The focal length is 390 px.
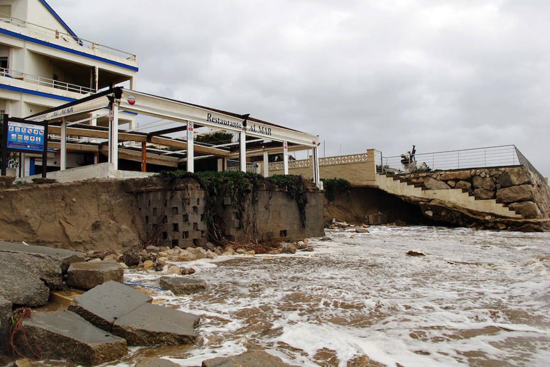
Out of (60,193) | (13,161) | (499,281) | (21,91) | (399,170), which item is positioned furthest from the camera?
(399,170)

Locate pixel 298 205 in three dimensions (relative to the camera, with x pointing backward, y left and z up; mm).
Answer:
(-15883, -951, -900)

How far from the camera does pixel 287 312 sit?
216 inches

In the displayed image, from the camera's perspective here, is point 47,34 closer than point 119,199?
No

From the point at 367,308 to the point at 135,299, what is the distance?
3256mm

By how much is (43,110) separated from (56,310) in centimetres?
2276

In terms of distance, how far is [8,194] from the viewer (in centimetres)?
1045

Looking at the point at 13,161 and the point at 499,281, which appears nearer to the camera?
the point at 499,281

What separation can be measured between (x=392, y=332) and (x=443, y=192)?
20785 millimetres

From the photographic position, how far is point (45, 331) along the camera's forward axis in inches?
149

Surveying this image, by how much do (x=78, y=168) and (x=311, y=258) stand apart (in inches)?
311

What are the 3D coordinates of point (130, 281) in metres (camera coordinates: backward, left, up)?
(-7.15, 2.69, -1.83)

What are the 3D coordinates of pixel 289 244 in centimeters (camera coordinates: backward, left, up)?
(-1353, -51, -216)

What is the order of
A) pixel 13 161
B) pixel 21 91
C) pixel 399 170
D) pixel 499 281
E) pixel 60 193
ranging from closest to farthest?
pixel 499 281 → pixel 60 193 → pixel 13 161 → pixel 21 91 → pixel 399 170

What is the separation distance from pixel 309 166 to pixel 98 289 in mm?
23259

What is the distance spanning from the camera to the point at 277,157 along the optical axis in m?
35.3

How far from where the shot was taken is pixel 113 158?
39.7 ft

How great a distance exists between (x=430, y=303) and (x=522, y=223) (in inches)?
738

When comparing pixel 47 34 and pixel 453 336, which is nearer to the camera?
pixel 453 336

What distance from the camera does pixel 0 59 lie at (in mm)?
22891

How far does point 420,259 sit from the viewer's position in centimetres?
1060

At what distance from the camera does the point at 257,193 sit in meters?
13.8

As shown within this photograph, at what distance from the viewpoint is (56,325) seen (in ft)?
12.9
